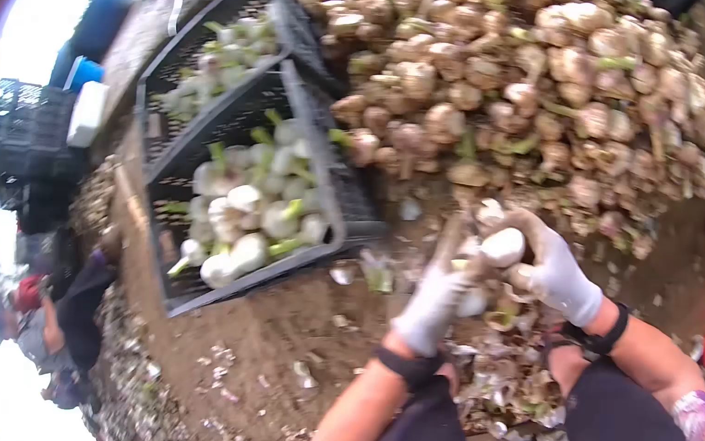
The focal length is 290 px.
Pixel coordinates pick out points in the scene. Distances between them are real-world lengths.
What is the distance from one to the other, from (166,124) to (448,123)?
691mm

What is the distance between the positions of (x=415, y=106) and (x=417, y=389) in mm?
402

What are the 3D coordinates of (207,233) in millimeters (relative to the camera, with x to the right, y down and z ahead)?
(-305, 25, 542)

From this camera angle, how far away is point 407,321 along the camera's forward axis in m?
0.279

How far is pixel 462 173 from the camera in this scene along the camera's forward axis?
0.397 meters

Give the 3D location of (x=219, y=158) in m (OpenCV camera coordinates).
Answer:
(-0.244, -0.112, 0.466)

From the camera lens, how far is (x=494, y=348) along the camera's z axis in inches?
16.58

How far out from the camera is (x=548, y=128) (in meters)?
0.318

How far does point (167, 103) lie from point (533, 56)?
30.43 inches

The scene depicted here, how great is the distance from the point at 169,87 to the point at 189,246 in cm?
41.7

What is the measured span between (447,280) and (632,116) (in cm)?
36.5

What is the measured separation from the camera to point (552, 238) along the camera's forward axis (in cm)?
23.6

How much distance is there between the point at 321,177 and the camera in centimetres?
32.6

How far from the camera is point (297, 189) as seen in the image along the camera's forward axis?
510 mm

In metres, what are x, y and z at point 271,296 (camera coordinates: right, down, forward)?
(-0.191, 0.172, 0.625)

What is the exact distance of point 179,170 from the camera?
20.06 inches

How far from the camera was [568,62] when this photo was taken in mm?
241

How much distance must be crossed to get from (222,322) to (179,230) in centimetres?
29.8
